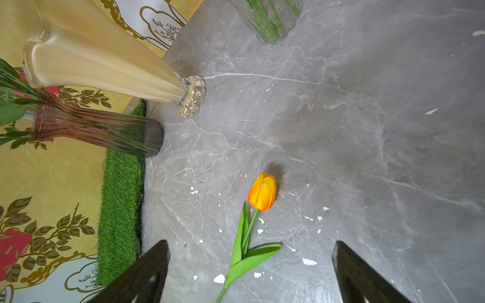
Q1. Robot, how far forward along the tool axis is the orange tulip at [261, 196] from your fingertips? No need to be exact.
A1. 11 centimeters forward.

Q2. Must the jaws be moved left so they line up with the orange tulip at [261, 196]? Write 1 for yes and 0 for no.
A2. 0

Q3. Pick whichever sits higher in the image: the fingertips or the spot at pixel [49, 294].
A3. The fingertips.

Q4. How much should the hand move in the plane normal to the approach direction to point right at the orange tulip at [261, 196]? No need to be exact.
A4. 2 centimeters right / 5 centimeters down.

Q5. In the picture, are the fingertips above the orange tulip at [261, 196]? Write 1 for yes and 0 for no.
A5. 0.

